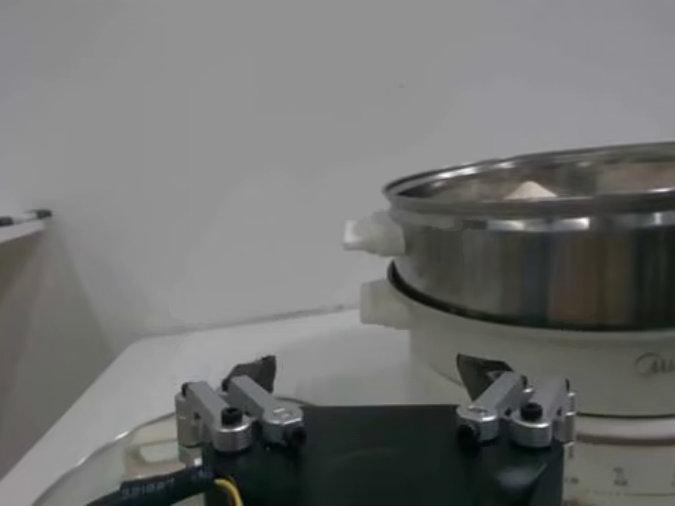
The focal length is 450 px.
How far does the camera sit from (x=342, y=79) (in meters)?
0.632

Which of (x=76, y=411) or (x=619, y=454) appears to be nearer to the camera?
(x=619, y=454)

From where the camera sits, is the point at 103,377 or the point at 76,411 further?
the point at 103,377

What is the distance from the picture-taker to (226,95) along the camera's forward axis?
630 mm

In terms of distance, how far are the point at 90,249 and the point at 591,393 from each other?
673 millimetres

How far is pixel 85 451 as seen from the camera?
44.3 centimetres

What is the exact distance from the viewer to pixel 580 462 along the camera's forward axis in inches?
10.06

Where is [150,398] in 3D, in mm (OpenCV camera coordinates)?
(-218, 169, 526)

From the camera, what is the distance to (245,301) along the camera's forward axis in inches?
27.94

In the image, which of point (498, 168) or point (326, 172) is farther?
point (326, 172)

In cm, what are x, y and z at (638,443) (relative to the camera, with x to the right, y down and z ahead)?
(16.6, 10.5, 24.3)

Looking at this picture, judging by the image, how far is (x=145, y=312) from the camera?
0.706 meters

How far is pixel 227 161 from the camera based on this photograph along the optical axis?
0.654 metres

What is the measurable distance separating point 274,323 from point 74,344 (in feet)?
1.050

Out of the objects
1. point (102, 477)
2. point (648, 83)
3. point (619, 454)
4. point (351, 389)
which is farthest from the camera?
point (648, 83)

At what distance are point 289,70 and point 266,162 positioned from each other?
130mm

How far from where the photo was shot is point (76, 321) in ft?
2.308

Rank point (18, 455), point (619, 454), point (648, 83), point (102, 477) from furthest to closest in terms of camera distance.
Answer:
point (18, 455) > point (648, 83) > point (102, 477) > point (619, 454)

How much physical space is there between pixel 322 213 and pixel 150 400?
0.339m

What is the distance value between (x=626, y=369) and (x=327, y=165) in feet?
1.626

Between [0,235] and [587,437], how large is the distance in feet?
2.176

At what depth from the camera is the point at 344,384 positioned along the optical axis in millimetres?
501

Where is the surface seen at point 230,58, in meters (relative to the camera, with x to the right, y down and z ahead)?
(-0.146, -0.265, 0.618)
